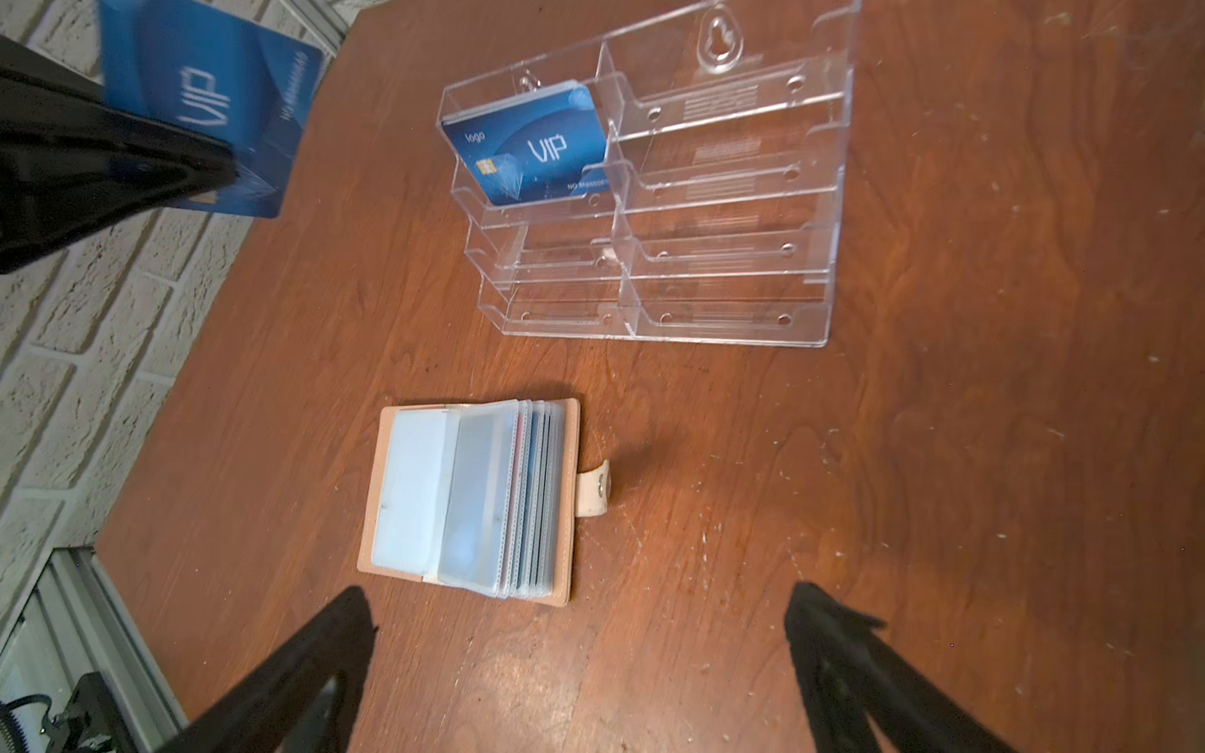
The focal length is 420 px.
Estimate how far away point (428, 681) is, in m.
0.25
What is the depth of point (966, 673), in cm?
15.4
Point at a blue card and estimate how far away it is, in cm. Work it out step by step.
Position in the image: (529, 142)
Opposite edges: (469, 169), (602, 131)
Apparent size = √((602 − 469)² + (169 − 131)²) = 138 px
Real size ≈ 7.8 cm
Depth = focal length × real size / apparent size = 420 × 7.8 / 138 = 23.7 cm
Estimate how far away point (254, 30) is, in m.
0.15
